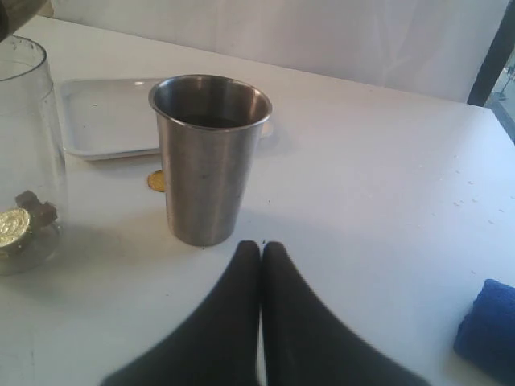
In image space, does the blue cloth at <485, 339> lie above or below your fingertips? below
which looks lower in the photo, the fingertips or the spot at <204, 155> the fingertips
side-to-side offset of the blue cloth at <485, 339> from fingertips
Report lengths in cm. right 15.8 centimetres
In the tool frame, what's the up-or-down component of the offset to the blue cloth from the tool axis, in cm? down 12.9 centimetres
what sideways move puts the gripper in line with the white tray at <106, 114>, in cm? left 18.6 centimetres
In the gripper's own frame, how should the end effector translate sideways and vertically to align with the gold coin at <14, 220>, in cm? left 16.4 centimetres, down 5.0 centimetres
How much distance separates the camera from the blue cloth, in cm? 27.6 centimetres
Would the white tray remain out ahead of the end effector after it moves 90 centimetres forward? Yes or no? no
